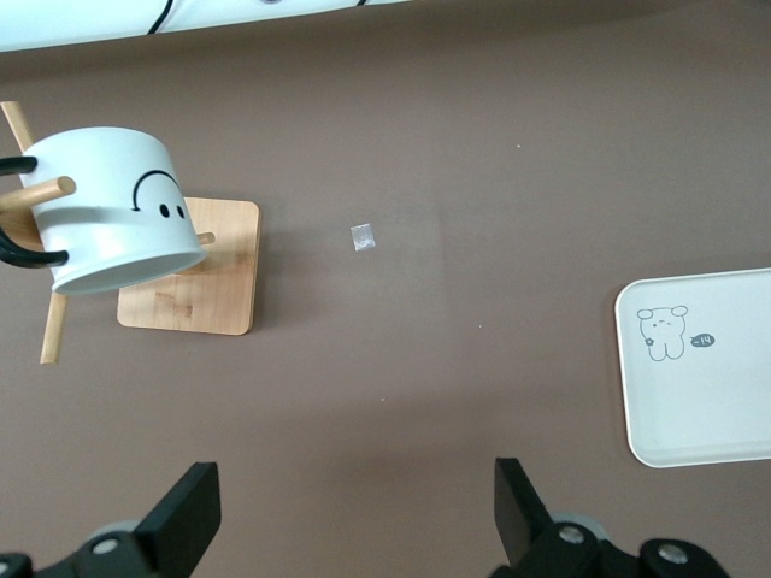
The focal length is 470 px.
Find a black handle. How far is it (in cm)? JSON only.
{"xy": [17, 255], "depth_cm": 25.0}
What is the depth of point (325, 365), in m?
0.554
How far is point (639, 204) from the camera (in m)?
0.552
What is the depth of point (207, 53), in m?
0.567
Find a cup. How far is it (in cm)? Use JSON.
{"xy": [122, 231], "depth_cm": 27.5}
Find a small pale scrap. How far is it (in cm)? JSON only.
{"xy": [363, 235], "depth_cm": 55.7}
